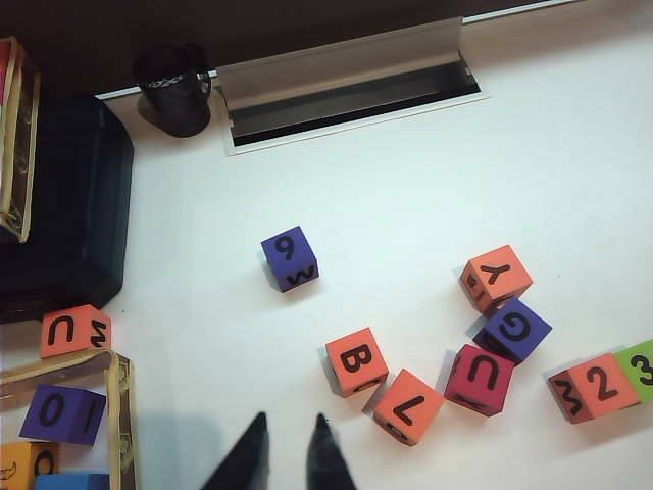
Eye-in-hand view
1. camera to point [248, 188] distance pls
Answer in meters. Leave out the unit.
0.629
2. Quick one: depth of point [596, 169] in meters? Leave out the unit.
0.622
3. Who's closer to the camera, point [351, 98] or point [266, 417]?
point [266, 417]
